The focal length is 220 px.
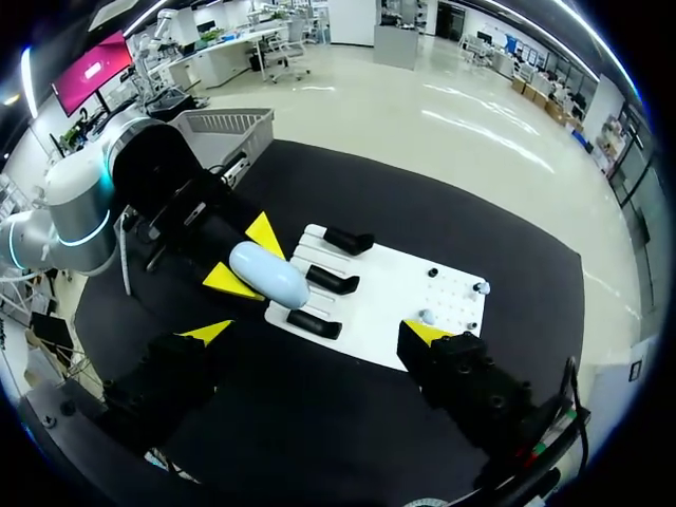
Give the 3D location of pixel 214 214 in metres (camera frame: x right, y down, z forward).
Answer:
(-0.091, -0.026, 0.166)

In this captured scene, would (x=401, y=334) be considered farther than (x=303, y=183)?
No

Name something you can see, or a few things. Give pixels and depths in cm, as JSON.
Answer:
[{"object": "case", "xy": [269, 275], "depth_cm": 12.1}]

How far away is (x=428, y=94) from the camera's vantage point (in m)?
2.108

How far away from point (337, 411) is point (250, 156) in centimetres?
46.0

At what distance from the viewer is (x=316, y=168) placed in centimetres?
40.7

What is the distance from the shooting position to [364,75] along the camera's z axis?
2389 mm

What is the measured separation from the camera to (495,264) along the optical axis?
0.300 m

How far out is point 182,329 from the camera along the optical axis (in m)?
0.275

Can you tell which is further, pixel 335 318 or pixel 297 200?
pixel 297 200

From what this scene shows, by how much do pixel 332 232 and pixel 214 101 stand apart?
10.496 ft

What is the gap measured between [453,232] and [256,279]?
0.331 meters

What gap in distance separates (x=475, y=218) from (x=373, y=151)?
1392mm

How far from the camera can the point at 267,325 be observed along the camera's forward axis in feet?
0.913

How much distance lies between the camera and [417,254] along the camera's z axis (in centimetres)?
31.6

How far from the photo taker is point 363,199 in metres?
0.367

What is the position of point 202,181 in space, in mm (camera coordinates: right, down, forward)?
(-106, -56, 166)
